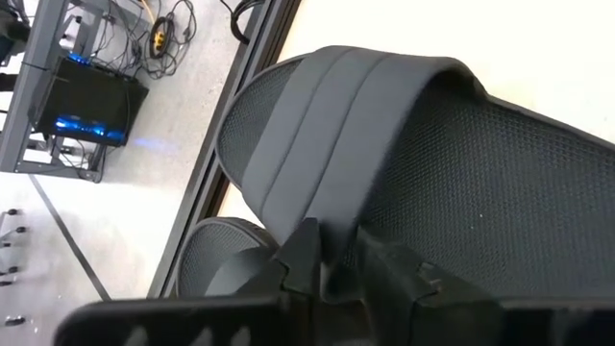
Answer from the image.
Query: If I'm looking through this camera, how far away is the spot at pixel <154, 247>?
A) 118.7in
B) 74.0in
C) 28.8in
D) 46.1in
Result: B)
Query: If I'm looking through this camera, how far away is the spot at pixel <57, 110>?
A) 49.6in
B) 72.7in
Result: B)
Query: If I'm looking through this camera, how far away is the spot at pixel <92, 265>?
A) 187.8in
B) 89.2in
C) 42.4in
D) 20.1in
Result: B)
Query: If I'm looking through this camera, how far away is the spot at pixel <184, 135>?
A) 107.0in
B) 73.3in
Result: B)
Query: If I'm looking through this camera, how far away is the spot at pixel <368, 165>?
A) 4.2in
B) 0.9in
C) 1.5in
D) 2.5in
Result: A)
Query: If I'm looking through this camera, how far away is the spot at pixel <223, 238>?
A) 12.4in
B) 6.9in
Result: B)
